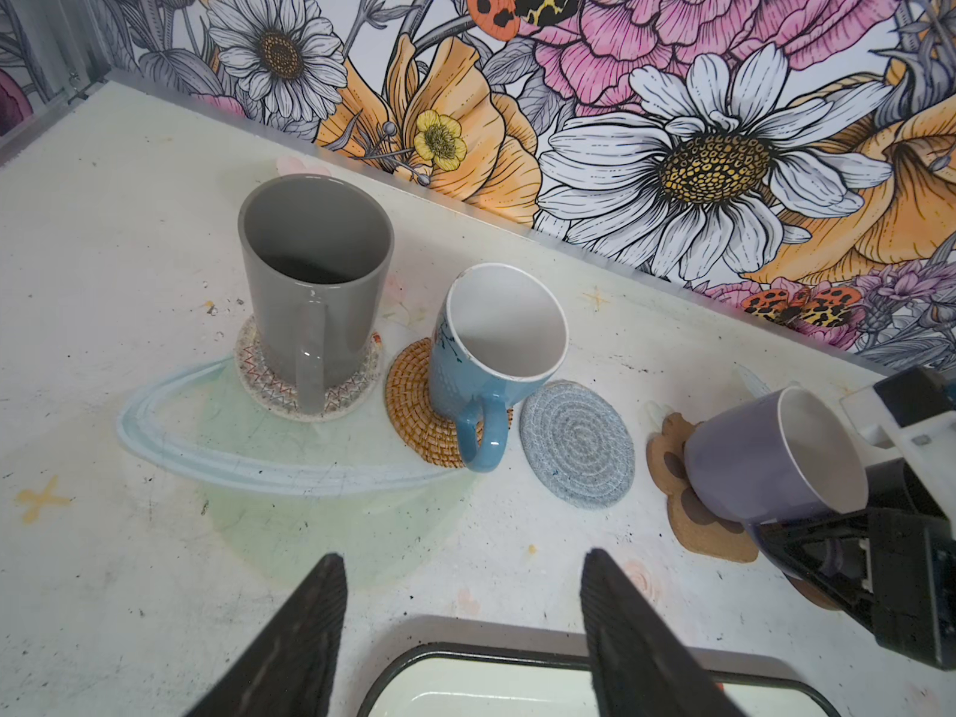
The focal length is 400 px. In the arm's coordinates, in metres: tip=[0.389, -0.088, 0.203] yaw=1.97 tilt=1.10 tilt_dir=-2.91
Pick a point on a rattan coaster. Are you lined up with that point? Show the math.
Rattan coaster: pixel (410, 398)
Going straight down, the gripper lands at: (361, 623)
Gap right in the image ≈ 0.017 m
Gap up in the image ≈ 0.141 m
Image right, in the arm's axes = (cos(yaw), sin(yaw)) = (cos(1.97), sin(1.97)) = (-0.389, 0.921)
Image up, in the arm's axes = (-sin(yaw), cos(yaw)) = (-0.921, -0.389)
Move = gap right × image right + gap up × image up = 0.017 × (-0.389, 0.921) + 0.141 × (-0.921, -0.389) = (-0.136, -0.039) m
Goal = tip + move = (0.389, -0.088) + (-0.136, -0.039) = (0.253, -0.127) m
Length of the move = √((-0.136)² + (-0.039)²) = 0.141 m
Lined up (within 0.02 m)? 0.141 ≥ 0.02, so no
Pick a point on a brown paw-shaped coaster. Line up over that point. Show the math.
Brown paw-shaped coaster: pixel (705, 536)
Going straight down, the gripper lands at: (361, 623)
Gap right in the image ≈ 0.279 m
Gap up in the image ≈ 0.060 m
Image right, in the arm's axes = (cos(yaw), sin(yaw)) = (cos(1.97), sin(1.97)) = (-0.389, 0.921)
Image up, in the arm's axes = (-sin(yaw), cos(yaw)) = (-0.921, -0.389)
Move = gap right × image right + gap up × image up = 0.279 × (-0.389, 0.921) + 0.060 × (-0.921, -0.389) = (-0.164, 0.234) m
Goal = tip + move = (0.389, -0.088) + (-0.164, 0.234) = (0.225, 0.146) m
Length of the move = √((-0.164)² + 0.234²) = 0.286 m
Already lined up (within 0.02 m)? 0.286 ≥ 0.02, so no
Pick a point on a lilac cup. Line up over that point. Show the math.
Lilac cup: pixel (765, 461)
Going straight down, the gripper lands at: (361, 623)
Gap right in the image ≈ 0.257 m
Gap up in the image ≈ 0.088 m
Image right, in the arm's axes = (cos(yaw), sin(yaw)) = (cos(1.97), sin(1.97)) = (-0.389, 0.921)
Image up, in the arm's axes = (-sin(yaw), cos(yaw)) = (-0.921, -0.389)
Move = gap right × image right + gap up × image up = 0.257 × (-0.389, 0.921) + 0.088 × (-0.921, -0.389) = (-0.181, 0.202) m
Goal = tip + move = (0.389, -0.088) + (-0.181, 0.202) = (0.208, 0.114) m
Length of the move = √((-0.181)² + 0.202²) = 0.271 m
Already lined up (within 0.02 m)? 0.271 ≥ 0.02, so no
